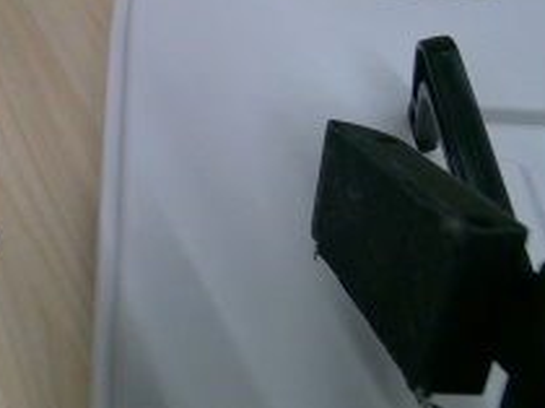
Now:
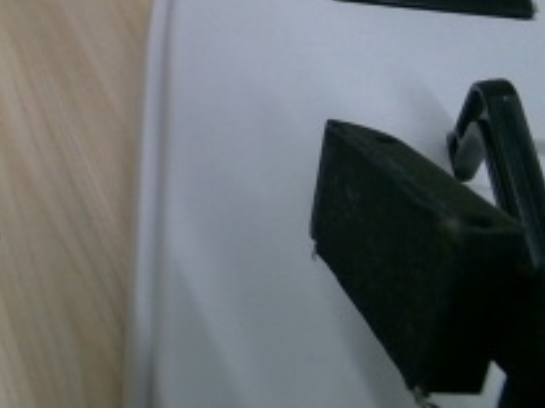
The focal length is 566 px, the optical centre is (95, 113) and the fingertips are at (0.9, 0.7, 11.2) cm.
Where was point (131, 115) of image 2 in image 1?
[98, 108]
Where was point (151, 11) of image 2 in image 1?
[114, 5]
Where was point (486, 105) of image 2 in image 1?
[428, 61]
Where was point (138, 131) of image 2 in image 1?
[102, 121]
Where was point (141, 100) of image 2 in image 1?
[105, 90]
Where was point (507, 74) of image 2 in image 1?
[452, 34]
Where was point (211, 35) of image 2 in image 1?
[170, 22]
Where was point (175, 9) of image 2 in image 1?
[135, 0]
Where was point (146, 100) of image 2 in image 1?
[109, 89]
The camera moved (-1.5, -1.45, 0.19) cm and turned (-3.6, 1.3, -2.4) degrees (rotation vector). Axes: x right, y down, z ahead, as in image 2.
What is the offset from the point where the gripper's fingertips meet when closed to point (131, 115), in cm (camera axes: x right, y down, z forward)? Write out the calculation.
Match in image 1: (98, 108)
Lens distortion: small
With the camera's turn undone = (98, 108) rotated by (3.6, -1.3, 2.4) degrees = (86, 72)
Parallax in x = 86 − 131 = -45 px
Pixels from centre = 86 − 95 = -9 px
Depth = (focal length × move right − pixels from centre × move ahead) ÷ parallax = (566 × (-1.5) − (-9) × 0.19) ÷ (-45) = (-849 − (-1.71)) ÷ (-45) = -847.29 ÷ (-45) = 18.8 cm
Right of the camera = (x − centre x) × depth ÷ focal length = (131 − 95) × 18.8 ÷ 566 = 1.2 cm
Down from the camera = (y − centre y) × depth ÷ focal length = (115 − 113) × 18.8 ÷ 566 = 0.1 cm
Offset = (right, down, depth) − fingertips = (1.2, 0.1, 18.8) − (0.9, 0.7, 11.2) = (0.3, -0.6, 7.6) cm
Between the fingers? no
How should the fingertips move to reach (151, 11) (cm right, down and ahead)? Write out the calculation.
Match in image 1: (114, 5)
Lens distortion: small
With the camera's turn undone = (114, 5) rotated by (3.6, -1.3, 2.4) degrees = (107, -32)
Parallax in x = 107 − 151 = -44 px
Pixels from centre = 107 − 95 = 12 px
Depth = (focal length × move right − pixels from centre × move ahead) ÷ parallax = (566 × (-1.5) − 12 × 0.19) ÷ (-44) = (-849 − 2.28) ÷ (-44) = -851.28 ÷ (-44) = 19.3 cm
Right of the camera = (x − centre x) × depth ÷ focal length = (151 − 95) × 19.3 ÷ 566 = 1.9 cm
Down from the camera = (y − centre y) × depth ÷ focal length = (11 − 113) × 19.3 ÷ 566 = -3.5 cm
Offset = (right, down, depth) − fingertips = (1.9, -3.5, 19.3) − (0.9, 0.7, 11.2) = (1.0, -4.2, 8.1) cm
Between the fingers? no
